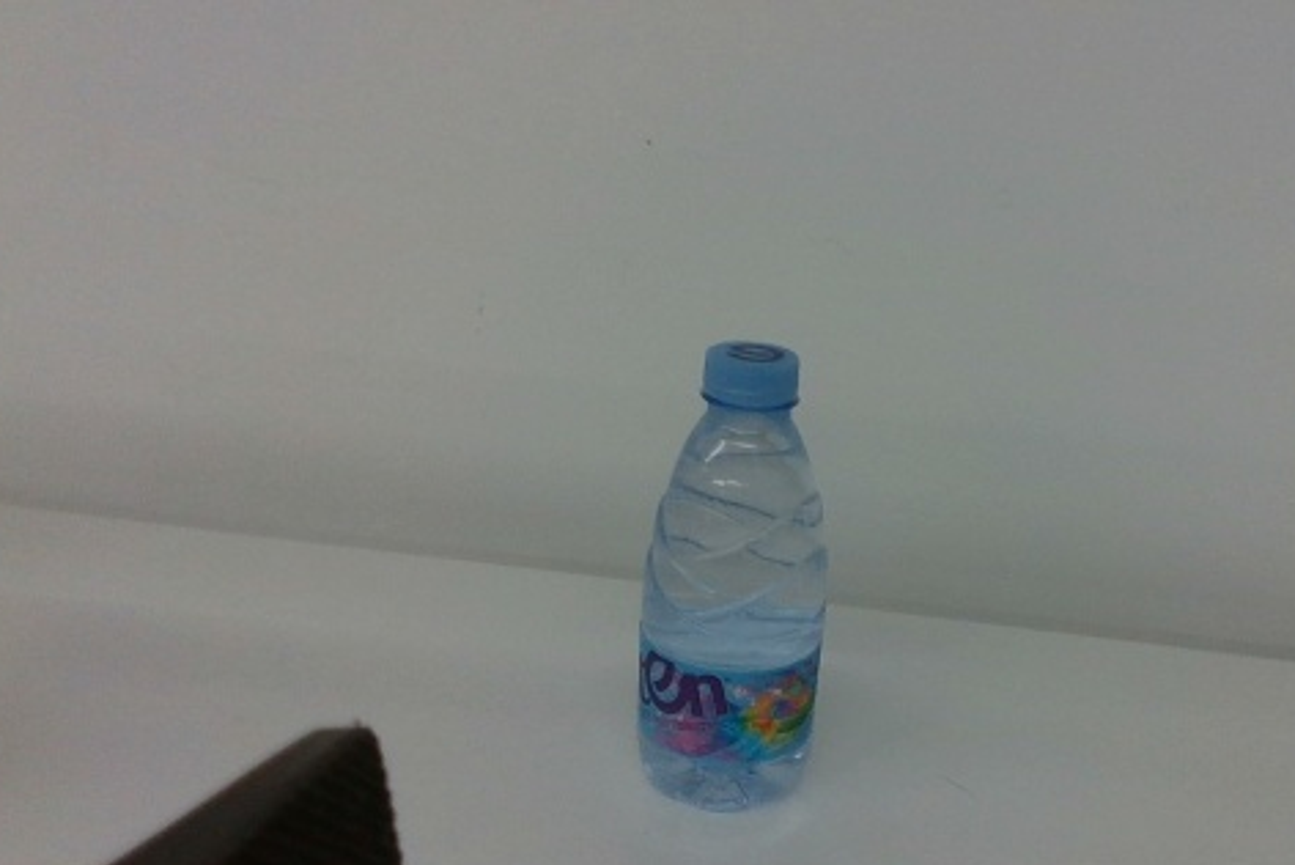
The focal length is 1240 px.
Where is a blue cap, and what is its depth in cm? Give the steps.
Pixel: (747, 372)
Endpoints: (707, 371), (797, 381)
Size in pixels = √((797 - 707)² + (381 - 371)²) = 91 px
Actual size ≈ 2.9 cm
Depth = focal length · actual size / size in pixels = 1240 · 2.9 / 91 = 39.5 cm
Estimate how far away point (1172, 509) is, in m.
0.639
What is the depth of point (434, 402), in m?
0.646
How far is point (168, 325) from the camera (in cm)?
64.0
